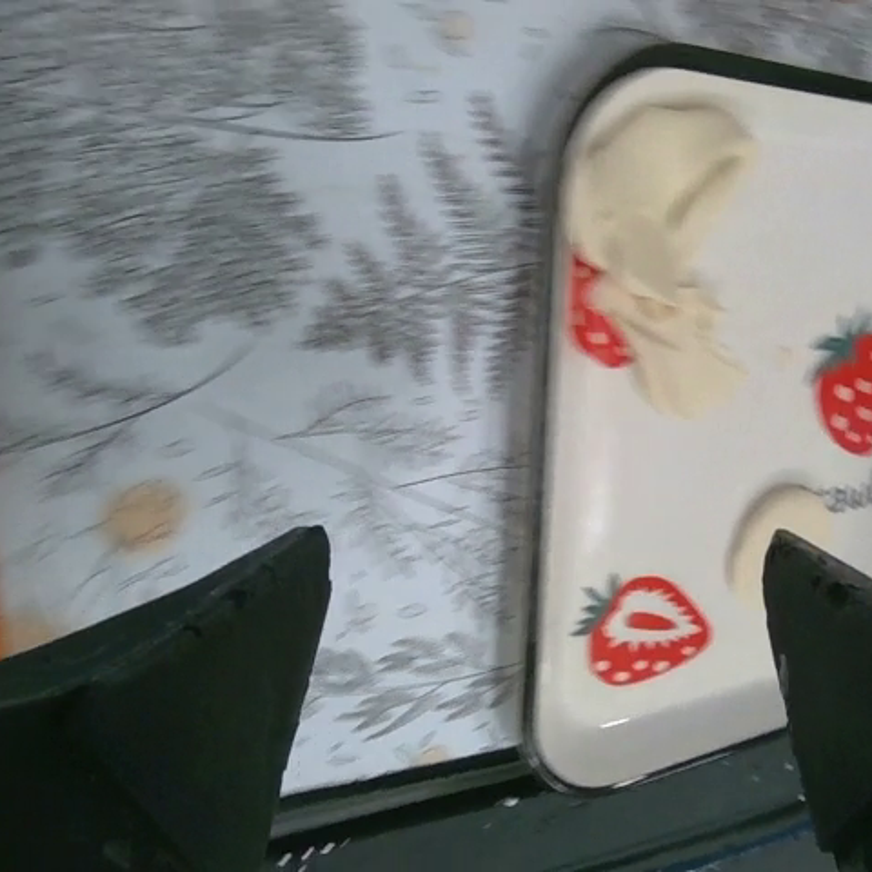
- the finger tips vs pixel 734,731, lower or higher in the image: Higher.
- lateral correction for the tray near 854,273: Right.
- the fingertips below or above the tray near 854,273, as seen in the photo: Below.
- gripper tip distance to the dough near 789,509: 20.4 cm.
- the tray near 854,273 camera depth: 31.0 cm.
